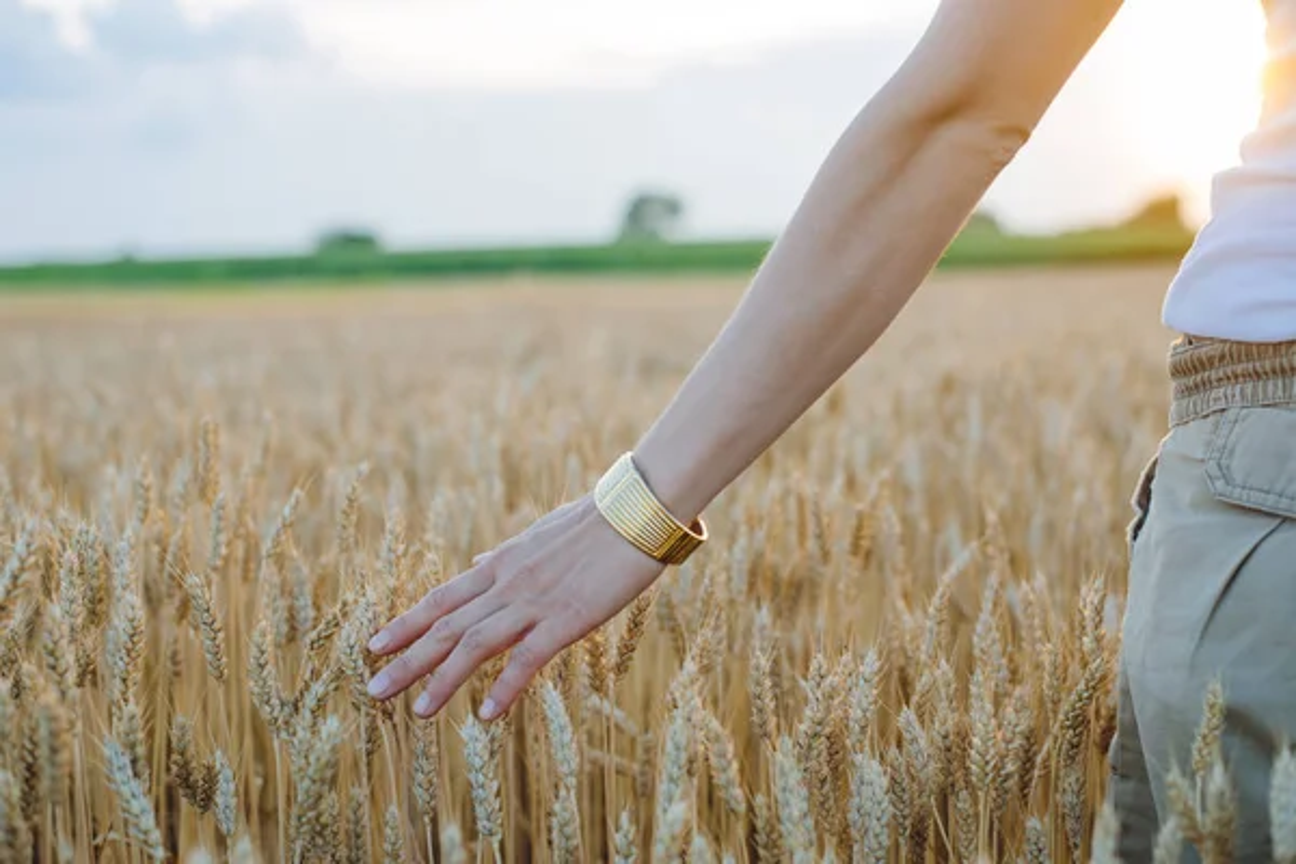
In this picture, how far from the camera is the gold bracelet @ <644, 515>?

110.4 cm

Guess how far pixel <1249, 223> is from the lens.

101.7 cm

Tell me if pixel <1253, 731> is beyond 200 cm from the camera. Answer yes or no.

No

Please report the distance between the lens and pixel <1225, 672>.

99.7 cm

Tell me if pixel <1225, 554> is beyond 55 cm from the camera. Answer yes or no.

Yes

